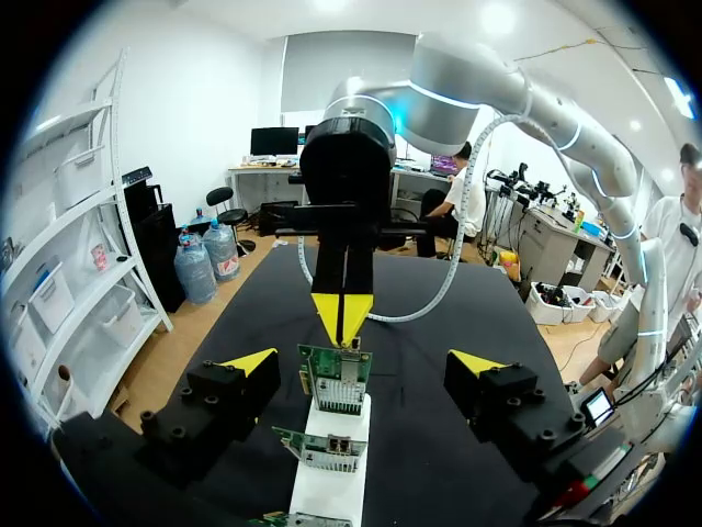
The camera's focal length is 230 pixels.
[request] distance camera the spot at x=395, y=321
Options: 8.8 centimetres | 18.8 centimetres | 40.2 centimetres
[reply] 40.2 centimetres
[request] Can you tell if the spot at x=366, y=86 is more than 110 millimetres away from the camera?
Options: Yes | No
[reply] Yes
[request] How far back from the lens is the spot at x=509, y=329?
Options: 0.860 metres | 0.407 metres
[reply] 0.407 metres
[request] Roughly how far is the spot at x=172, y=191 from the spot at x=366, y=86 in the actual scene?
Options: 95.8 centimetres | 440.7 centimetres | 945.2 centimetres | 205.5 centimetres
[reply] 205.5 centimetres
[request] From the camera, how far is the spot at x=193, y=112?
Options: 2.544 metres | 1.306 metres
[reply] 1.306 metres
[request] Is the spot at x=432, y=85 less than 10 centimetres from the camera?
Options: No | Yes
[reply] No
